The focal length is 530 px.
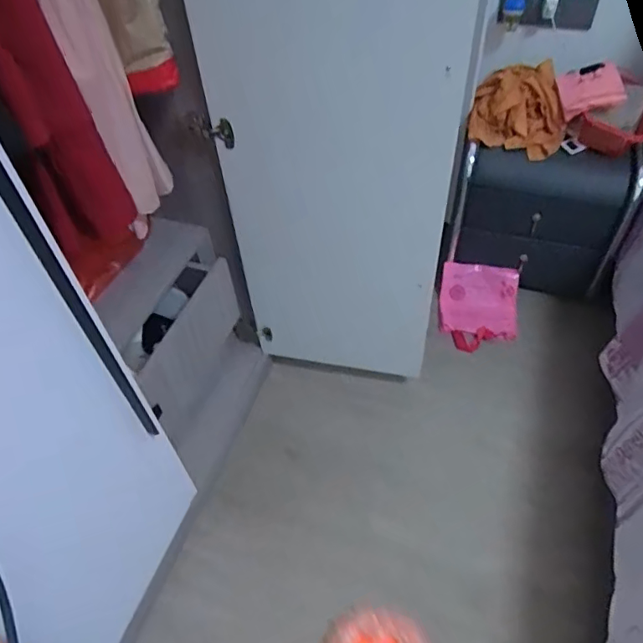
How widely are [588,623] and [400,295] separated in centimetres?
79.2

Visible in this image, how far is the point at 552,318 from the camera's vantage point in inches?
60.96

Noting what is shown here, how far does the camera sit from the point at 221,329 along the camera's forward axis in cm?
126.1

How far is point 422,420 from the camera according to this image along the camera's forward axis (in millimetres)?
1543

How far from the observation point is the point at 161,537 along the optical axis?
1122 mm

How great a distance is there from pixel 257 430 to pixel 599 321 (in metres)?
1.017

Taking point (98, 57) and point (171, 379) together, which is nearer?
point (98, 57)

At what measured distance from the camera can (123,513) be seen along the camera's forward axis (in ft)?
3.572

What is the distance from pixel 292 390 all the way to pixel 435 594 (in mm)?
645

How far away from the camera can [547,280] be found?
153.9cm

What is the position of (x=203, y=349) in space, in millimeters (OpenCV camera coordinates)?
(-277, 65, 1236)

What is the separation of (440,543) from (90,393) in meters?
0.930

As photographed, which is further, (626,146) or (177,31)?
(626,146)

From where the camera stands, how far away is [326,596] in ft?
4.376

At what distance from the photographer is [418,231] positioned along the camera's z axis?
1097 mm

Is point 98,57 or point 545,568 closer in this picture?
point 98,57

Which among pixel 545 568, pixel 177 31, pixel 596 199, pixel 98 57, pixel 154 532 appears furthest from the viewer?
pixel 596 199

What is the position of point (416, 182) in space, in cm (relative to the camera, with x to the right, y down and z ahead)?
(18.1, -26.5, 100.9)

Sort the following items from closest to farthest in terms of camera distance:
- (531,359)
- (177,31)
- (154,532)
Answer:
(177,31)
(154,532)
(531,359)

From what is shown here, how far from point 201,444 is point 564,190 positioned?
1.151 metres

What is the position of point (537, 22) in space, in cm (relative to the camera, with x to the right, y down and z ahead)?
(55.7, -77.3, 136.8)

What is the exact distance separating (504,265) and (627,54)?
625 millimetres

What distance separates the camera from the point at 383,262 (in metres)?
1.190
